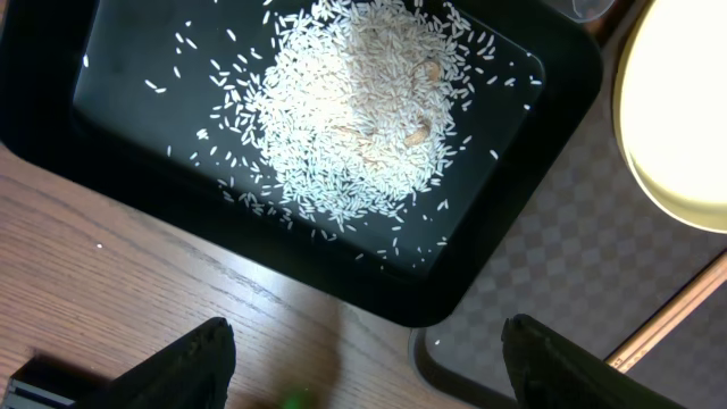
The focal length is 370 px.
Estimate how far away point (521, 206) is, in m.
0.21
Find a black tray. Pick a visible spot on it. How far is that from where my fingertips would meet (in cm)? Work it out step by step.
Where the fingertips would meet: at (362, 336), depth ≈ 9.5 cm
Black tray: at (545, 125), depth ≈ 21.7 cm
Forward = object depth - fingertip depth = 21.7 - 9.5 = 12.2 cm
Right of the fingertips ≈ 10.7 cm
Down from the fingertips ≈ -8.1 cm
Total distance = √(forward² + right² + down²) = √(12.2² + 10.7² + (-8.1)²) = 18.1 cm
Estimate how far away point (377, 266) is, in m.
0.26
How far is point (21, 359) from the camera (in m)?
0.28
